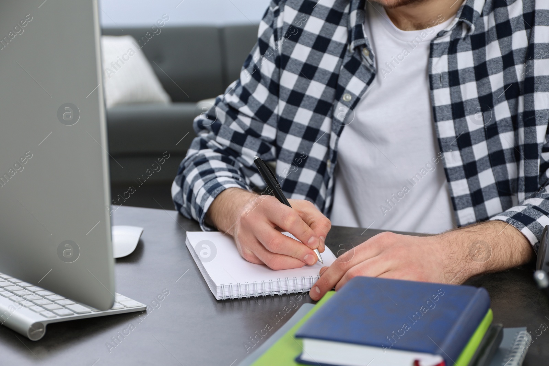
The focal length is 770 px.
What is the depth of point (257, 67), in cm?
139.9
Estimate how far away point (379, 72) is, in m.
1.326
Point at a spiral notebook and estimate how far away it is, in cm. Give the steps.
Location: (245, 272)
Opposite edges: (191, 255), (313, 283)
Apparent size = √((313 - 191)² + (283 - 255)²) = 125 px
Real size ≈ 15.1 cm
Depth = focal length · real size / apparent size = 770 · 15.1 / 125 = 93.0 cm
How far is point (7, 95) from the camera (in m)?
0.769
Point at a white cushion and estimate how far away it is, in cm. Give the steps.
Location: (128, 73)
Opposite edges: (104, 35), (147, 102)
Apparent size = √((147 - 104)² + (102 - 35)²) = 80 px
Real size ≈ 31.2 cm
Depth = focal length · real size / apparent size = 770 · 31.2 / 80 = 300.3 cm
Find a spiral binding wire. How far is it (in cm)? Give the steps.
Location: (267, 287)
Opposite edges: (222, 292), (319, 278)
Apparent size = √((319 - 222)² + (292 - 278)²) = 98 px
Real size ≈ 11.4 cm
Depth = focal length · real size / apparent size = 770 · 11.4 / 98 = 89.6 cm
